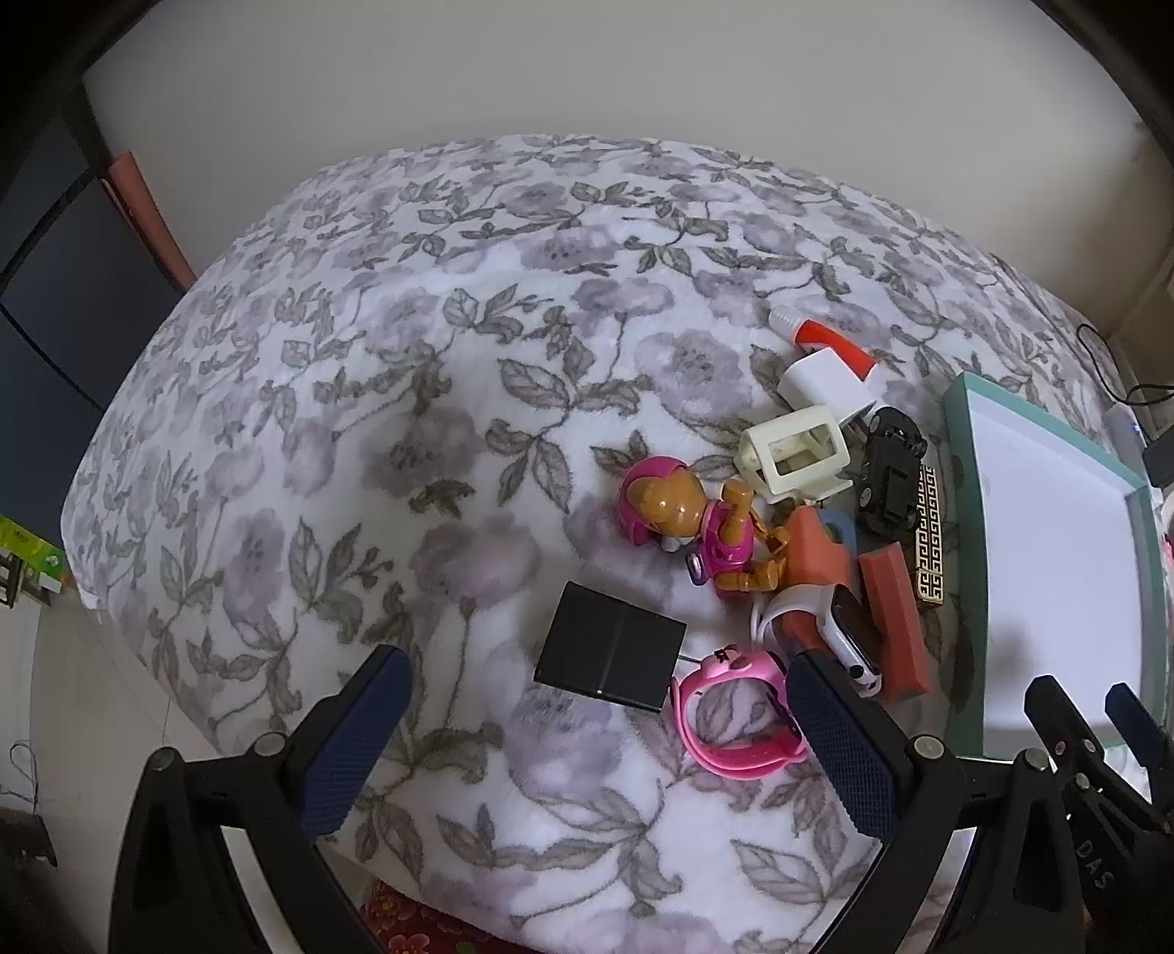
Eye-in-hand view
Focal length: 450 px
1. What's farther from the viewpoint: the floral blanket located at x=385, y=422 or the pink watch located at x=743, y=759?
the floral blanket
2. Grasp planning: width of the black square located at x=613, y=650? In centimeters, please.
around 5 cm
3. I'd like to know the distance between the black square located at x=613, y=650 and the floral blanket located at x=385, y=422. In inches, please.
around 7 in
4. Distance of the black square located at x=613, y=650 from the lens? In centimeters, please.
around 16 cm
